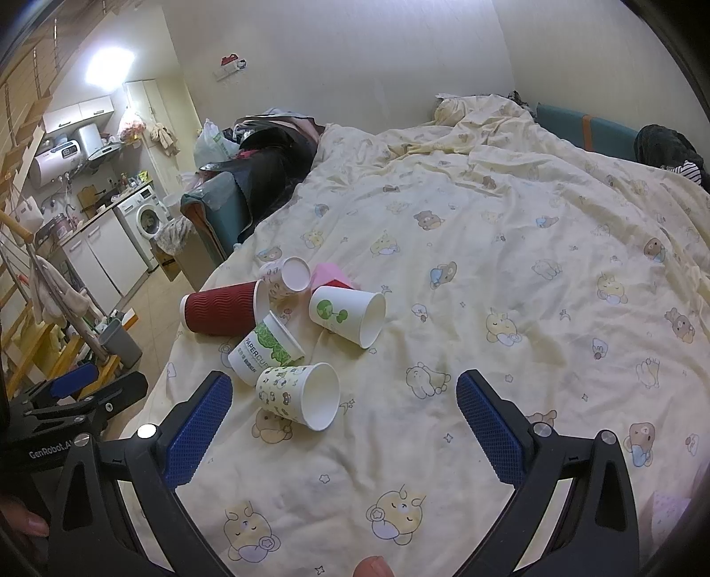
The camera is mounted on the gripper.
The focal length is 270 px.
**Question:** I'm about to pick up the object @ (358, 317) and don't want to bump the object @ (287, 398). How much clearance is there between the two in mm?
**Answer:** 44

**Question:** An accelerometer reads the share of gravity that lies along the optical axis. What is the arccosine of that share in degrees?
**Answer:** 52

